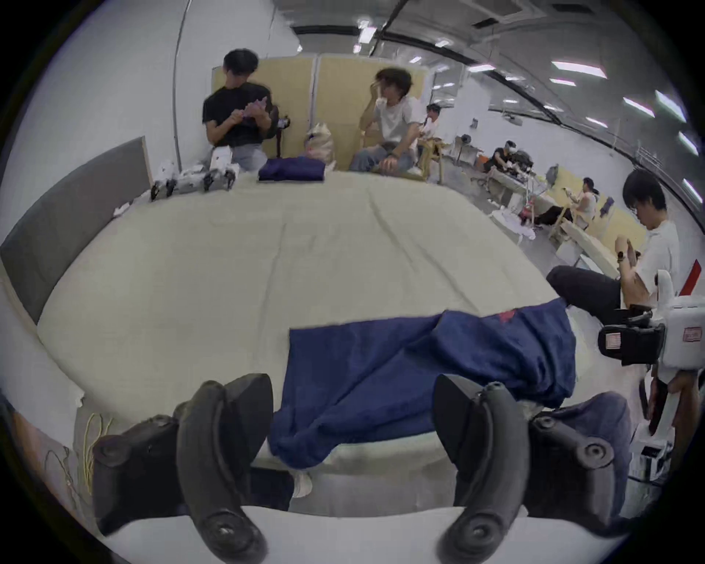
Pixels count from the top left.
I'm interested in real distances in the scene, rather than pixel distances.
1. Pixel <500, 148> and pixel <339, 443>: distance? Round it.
About 212 in.
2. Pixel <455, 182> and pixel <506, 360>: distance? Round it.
About 162 in.
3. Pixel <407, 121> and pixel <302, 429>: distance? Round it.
About 67 in.
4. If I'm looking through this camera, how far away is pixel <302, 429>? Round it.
8 in or so.
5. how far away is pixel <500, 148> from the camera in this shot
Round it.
The camera is 124 in from pixel <500, 148>.
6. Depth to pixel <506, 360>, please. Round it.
Somewhere near 10 in.
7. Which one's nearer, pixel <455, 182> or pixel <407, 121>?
Pixel <407, 121> is nearer the lens.
